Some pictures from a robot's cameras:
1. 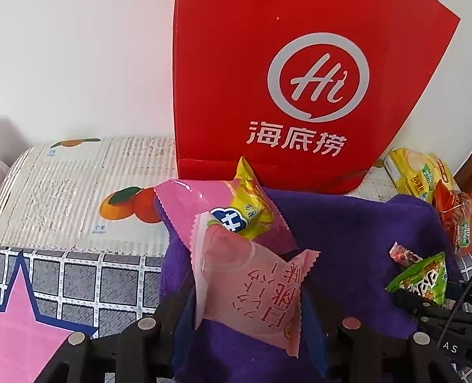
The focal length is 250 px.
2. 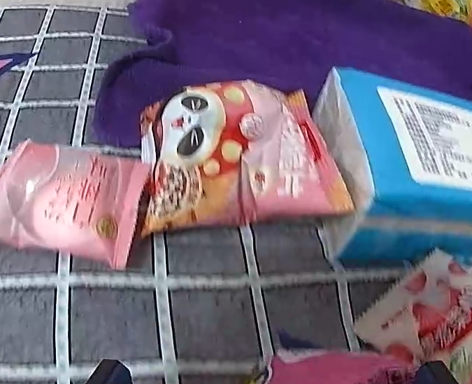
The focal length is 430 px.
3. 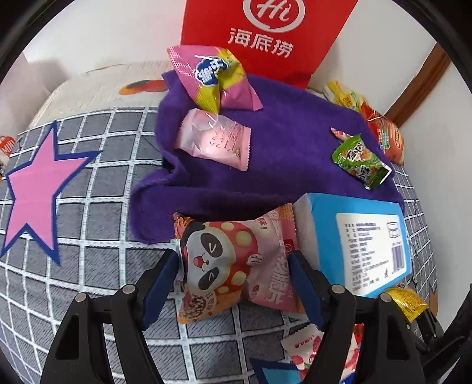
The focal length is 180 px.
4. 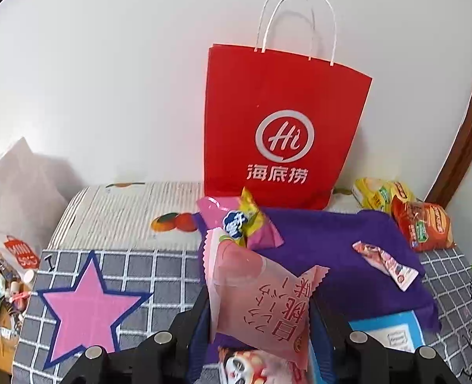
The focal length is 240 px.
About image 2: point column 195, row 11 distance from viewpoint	33.1 cm
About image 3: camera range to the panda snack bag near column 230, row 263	9.7 cm
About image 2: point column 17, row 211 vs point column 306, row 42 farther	point column 306, row 42
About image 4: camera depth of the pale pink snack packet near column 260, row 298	9.6 cm
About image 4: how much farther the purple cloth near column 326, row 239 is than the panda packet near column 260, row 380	20.3 cm
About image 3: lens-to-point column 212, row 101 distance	17.9 cm
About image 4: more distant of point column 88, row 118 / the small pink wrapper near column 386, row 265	point column 88, row 118
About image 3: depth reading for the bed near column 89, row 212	12.3 cm
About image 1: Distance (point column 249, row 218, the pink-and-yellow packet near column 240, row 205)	1.2 cm
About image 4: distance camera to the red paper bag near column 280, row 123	31.9 cm
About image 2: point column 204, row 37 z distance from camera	31.3 cm
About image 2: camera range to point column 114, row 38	29.2 cm
